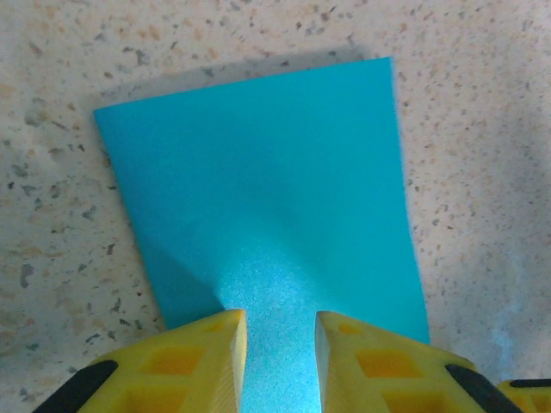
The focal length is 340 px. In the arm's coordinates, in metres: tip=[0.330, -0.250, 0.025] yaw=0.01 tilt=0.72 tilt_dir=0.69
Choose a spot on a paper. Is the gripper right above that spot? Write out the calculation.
Paper: pixel (261, 185)
Going straight down, the gripper lands at: (258, 316)
Gap right in the picture ≈ 0.000 m
Gap up in the picture ≈ 0.041 m
Picture right, in the arm's axes = (cos(yaw), sin(yaw)) = (cos(0.01), sin(0.01)) = (1.000, 0.010)
Picture up, in the arm's axes = (-sin(yaw), cos(yaw)) = (-0.010, 1.000)
Move = gap right × picture right + gap up × picture up = 0.000 × (1.000, 0.010) + 0.041 × (-0.010, 1.000) = (0.000, 0.041) m
Goal = tip + move = (0.330, -0.250) + (0.000, 0.041) = (0.330, -0.209) m
Distance to move = √(0.000² + 0.041²) = 0.041 m
Lined up (within 0.02 m)? 0.041 ≥ 0.02, so no
